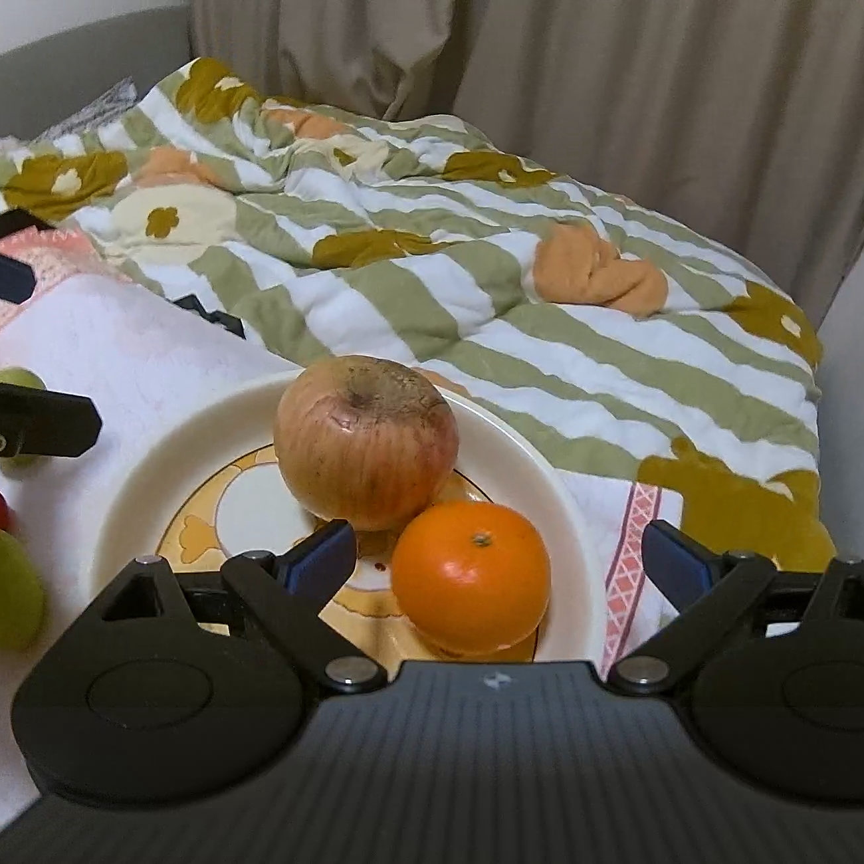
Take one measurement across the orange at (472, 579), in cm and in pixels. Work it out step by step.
Physical size ≈ 5.6 cm
Opposite edges: (391, 579), (551, 579)
Size in the image = 551 − 391 = 160 px
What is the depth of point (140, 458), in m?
0.170
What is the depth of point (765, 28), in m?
0.733
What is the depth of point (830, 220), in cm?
93.6
